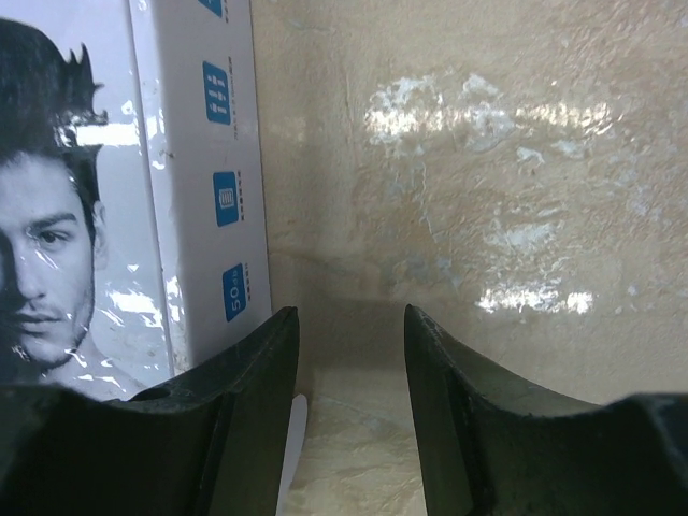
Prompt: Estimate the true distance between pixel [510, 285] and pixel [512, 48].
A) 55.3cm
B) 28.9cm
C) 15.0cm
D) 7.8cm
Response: D

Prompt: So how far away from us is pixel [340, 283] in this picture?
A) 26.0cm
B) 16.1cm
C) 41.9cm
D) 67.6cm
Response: B

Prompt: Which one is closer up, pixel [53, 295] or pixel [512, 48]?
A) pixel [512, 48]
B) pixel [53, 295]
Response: B

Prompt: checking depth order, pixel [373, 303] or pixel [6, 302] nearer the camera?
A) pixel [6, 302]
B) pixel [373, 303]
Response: A

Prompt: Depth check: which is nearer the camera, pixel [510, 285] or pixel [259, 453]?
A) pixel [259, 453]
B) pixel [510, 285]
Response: A

